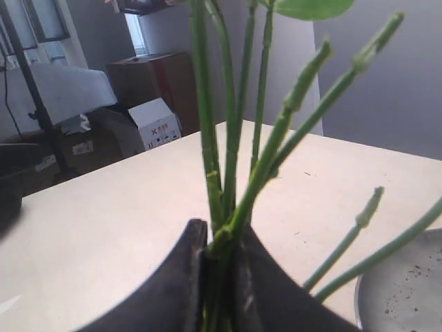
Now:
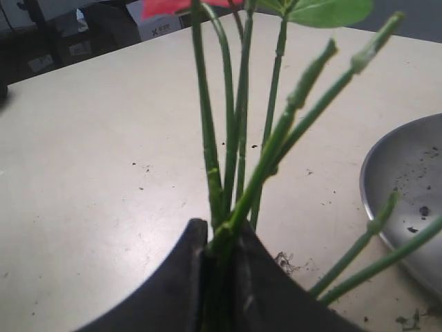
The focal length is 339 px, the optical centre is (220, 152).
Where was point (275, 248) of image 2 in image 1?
out of view
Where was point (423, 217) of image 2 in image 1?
out of view
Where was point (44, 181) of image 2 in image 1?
[58, 307]
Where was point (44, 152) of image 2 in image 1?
[57, 273]
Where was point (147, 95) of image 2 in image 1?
[153, 208]
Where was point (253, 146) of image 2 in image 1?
hidden
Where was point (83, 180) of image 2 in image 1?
[95, 305]
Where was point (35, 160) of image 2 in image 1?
[48, 282]
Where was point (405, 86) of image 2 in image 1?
[385, 200]
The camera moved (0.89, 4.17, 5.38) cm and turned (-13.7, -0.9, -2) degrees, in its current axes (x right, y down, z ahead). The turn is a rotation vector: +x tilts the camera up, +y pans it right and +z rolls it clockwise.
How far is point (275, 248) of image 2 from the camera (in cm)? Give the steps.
In image 1: out of view, so can't triangulate
Depth ≈ 25.6 cm
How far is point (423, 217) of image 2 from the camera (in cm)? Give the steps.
In image 1: out of view, so can't triangulate
Depth ≈ 25.6 cm
